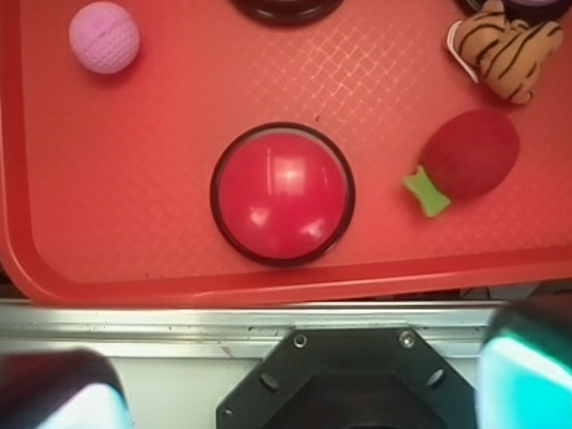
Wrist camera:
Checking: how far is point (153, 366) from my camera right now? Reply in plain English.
I'd estimate 0.295 meters.
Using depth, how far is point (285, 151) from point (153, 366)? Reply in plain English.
That's roughly 0.153 meters.
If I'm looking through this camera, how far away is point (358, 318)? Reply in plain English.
Its depth is about 0.287 meters.
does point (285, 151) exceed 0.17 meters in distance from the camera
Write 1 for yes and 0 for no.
1
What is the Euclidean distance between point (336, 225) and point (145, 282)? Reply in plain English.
My estimate is 0.123 meters.
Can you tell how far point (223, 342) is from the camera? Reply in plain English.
0.290 meters.
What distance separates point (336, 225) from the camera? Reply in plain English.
Point (336, 225) sits about 0.275 meters away.
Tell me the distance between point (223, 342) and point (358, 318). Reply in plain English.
About 0.081 meters apart.
